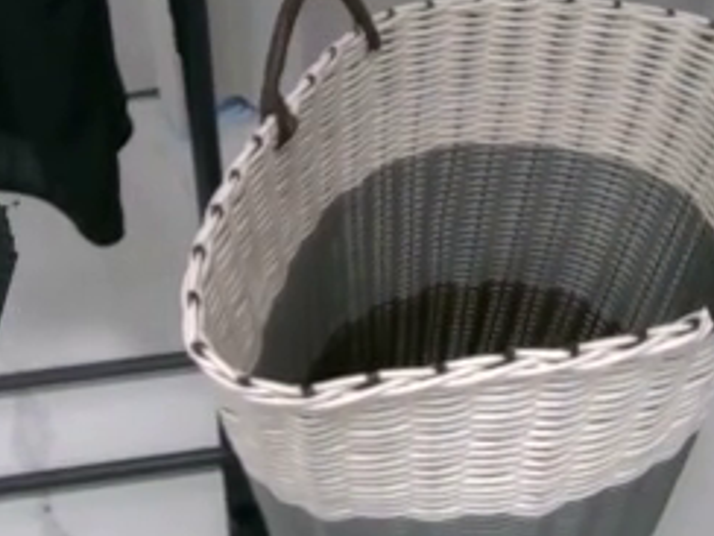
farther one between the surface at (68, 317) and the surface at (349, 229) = The surface at (68, 317)
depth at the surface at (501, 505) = 22.2 inches
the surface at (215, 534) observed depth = 35.9 inches
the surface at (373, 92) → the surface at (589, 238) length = 11.4 inches
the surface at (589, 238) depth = 36.3 inches
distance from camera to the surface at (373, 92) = 29.8 inches
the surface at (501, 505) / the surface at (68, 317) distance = 28.1 inches
